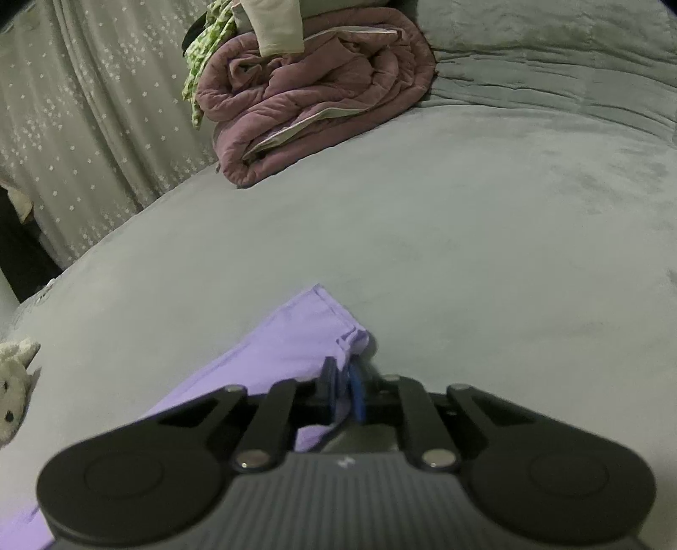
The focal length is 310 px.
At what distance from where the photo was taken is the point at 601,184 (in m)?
0.194

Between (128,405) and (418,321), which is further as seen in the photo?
(128,405)

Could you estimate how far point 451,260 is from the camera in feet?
0.670

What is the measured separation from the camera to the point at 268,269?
282 mm

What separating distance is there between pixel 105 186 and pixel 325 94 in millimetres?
2024

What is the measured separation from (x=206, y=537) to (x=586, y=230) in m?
0.249

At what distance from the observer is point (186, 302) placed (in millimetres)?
297

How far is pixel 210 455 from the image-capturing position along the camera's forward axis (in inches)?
2.07

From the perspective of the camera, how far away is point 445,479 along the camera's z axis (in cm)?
4.8

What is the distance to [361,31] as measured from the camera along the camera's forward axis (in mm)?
490

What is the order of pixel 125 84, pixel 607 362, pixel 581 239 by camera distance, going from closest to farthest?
pixel 607 362
pixel 581 239
pixel 125 84

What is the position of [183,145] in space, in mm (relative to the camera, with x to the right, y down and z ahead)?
(-1113, -991, 1794)

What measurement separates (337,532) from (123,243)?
928mm

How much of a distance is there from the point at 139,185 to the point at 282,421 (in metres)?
2.308

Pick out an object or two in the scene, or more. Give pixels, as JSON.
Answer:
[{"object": "starred curtain", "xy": [85, 126]}]

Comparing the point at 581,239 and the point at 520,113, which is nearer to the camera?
the point at 581,239

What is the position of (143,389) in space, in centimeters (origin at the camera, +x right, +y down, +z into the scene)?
(-16.9, 8.3, 21.4)

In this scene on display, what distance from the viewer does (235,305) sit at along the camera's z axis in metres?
0.258
